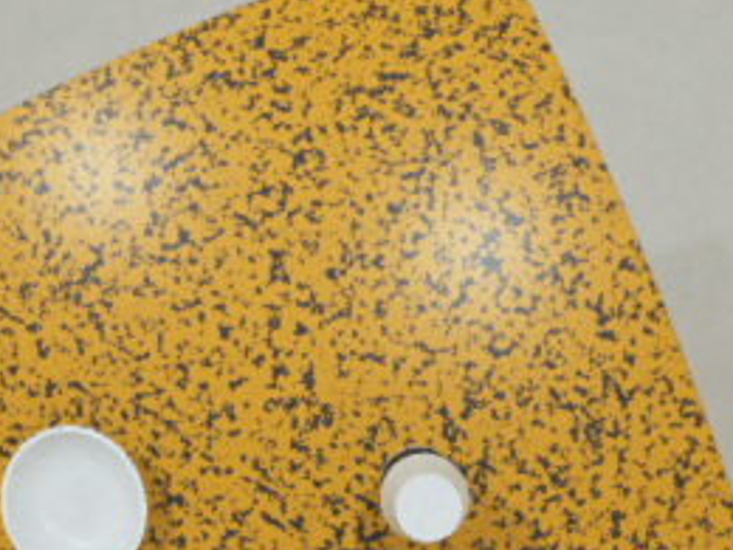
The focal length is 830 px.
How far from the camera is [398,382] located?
0.481 metres

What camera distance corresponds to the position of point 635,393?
0.478 m

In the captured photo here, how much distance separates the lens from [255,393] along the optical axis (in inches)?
18.96

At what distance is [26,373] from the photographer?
1.594 feet

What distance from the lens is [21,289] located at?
0.494 m

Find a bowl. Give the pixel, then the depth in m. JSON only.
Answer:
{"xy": [74, 506], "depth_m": 0.470}

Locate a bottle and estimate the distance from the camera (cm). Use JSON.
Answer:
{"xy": [421, 495], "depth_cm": 36.2}
